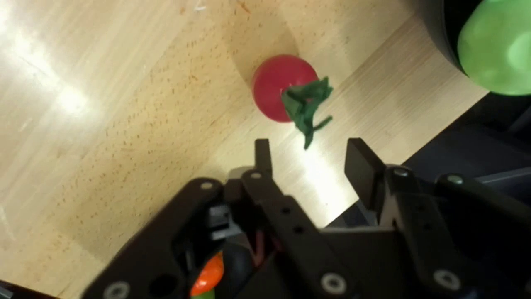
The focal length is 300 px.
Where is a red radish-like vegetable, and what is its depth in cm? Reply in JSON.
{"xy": [290, 91], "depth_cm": 18.1}
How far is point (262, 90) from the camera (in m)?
0.21
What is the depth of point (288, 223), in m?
0.09
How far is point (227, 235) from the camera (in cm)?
11.8
